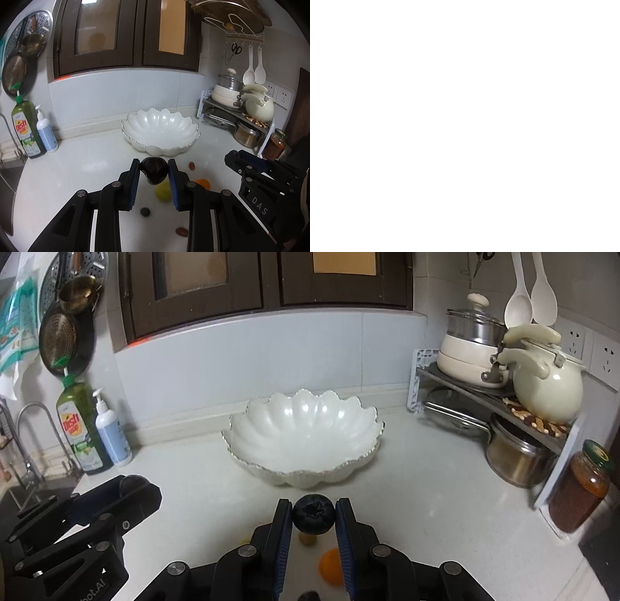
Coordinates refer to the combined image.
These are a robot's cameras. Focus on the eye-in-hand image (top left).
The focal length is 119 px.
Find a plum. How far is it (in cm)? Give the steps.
Location: (154, 170)
Endpoints: (145, 175), (166, 162)
Span in the image = √((166 - 145)² + (175 - 162)²) = 25 px
Actual span ≈ 2.5 cm
Distance = focal length · actual span / span in the image = 119 · 2.5 / 25 = 11.9 cm
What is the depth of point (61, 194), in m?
0.216
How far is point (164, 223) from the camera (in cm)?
20.1
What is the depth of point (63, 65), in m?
0.335
